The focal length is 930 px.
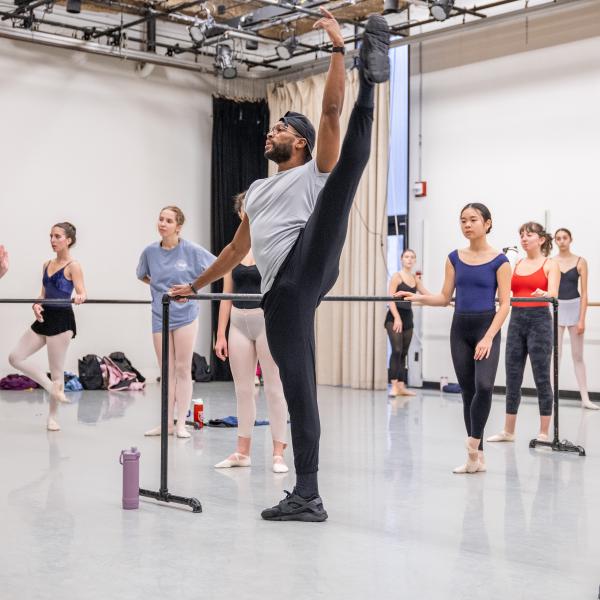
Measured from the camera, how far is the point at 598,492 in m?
4.36

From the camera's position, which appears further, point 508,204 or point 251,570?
point 508,204

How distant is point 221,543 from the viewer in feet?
10.9

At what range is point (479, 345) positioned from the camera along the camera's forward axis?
4.57 metres

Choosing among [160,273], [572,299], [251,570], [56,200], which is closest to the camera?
[251,570]

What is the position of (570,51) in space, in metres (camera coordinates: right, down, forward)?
(2.62, -2.40, 8.98)

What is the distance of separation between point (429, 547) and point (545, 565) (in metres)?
0.41

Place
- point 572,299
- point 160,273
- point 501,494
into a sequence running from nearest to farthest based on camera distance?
1. point 501,494
2. point 160,273
3. point 572,299

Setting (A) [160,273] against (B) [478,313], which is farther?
(A) [160,273]

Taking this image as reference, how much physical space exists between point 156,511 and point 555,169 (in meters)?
6.49

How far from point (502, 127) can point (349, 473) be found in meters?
5.75

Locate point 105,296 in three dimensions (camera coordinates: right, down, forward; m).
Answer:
(-2.19, -0.04, 10.45)

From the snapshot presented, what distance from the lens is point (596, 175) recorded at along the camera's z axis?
881 cm

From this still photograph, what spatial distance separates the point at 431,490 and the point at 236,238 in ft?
5.03

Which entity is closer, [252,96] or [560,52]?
[560,52]

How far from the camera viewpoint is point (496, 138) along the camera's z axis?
9.60 m

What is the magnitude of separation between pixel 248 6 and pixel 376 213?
2.58 meters

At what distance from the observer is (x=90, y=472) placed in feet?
15.5

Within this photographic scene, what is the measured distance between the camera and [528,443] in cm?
591

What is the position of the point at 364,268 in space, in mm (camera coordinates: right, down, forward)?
(718, -350, 10328)

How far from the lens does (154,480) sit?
4.51 meters

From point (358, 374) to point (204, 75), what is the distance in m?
4.16

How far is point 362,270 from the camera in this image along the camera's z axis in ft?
33.9
